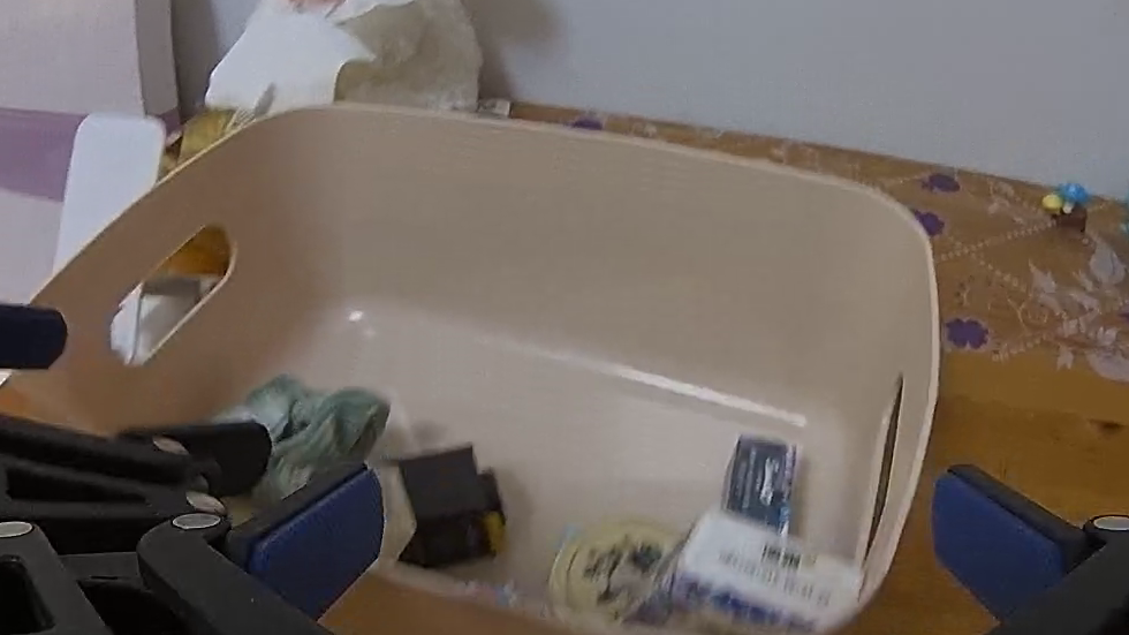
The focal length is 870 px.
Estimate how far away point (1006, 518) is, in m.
0.11
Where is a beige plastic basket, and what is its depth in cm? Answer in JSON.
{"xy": [559, 202], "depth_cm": 36.0}
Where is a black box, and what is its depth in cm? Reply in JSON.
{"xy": [451, 501], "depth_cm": 30.1}
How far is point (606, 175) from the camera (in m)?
0.35
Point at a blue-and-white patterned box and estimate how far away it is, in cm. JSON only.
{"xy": [749, 576], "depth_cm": 20.1}
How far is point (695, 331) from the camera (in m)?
0.38
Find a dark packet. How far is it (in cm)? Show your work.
Position in the image: (765, 474)
Edges: (726, 476), (795, 491)
Apparent span = √((795 − 726)² + (491 − 476)²) = 71 px
Real span ≈ 2.8 cm
Depth = focal length × real span / apparent span = 870 × 2.8 / 71 = 34.3 cm
